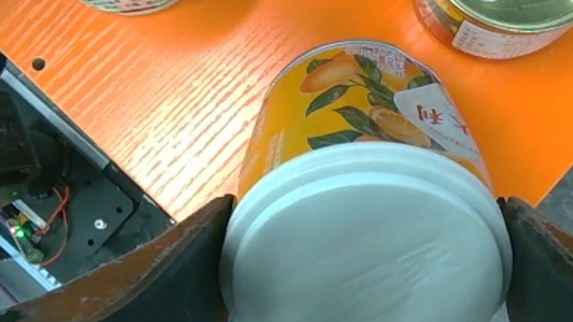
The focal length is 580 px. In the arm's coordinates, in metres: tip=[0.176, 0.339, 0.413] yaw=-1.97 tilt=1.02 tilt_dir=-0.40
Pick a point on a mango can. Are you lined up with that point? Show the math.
Mango can: at (363, 240)
Spot straight below the gripper: (367, 216)
Error right in the picture ~ -0.001 m
Error up in the picture ~ -0.006 m
Picture right, in the arm's axes = (cos(yaw), sin(yaw)) = (cos(-1.97), sin(-1.97)) = (-0.389, -0.921)
Picture up, in the arm's axes = (-sin(yaw), cos(yaw)) = (0.921, -0.389)
Move = error right * picture right + error up * picture up = -0.001 * (-0.389, -0.921) + (-0.006) * (0.921, -0.389) = (-0.005, 0.003) m
New position = tip + move = (0.176, 0.339) + (-0.005, 0.003) = (0.171, 0.342) m
Length of the move = sqrt((-0.005)**2 + 0.003**2) = 0.006 m
Lined up (within 0.02 m)? 0.006 < 0.02, so yes
